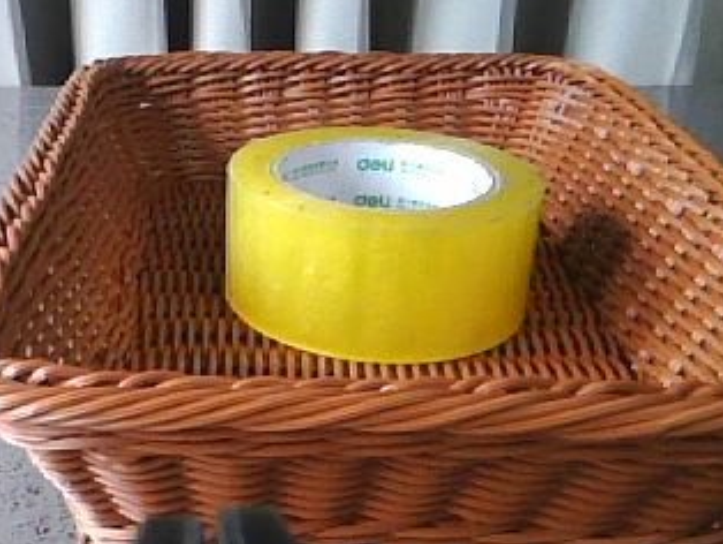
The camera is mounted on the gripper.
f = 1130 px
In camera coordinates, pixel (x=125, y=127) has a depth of 51.5 centimetres.
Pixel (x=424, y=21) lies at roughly 77.7 centimetres from the camera.
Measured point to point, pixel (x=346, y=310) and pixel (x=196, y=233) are 12.9 centimetres apart.
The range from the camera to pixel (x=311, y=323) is 38.5 centimetres.
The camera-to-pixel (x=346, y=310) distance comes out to 37.7 centimetres.
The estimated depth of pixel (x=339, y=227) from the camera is 36.7 centimetres.
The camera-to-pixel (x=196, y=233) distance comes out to 48.4 centimetres.
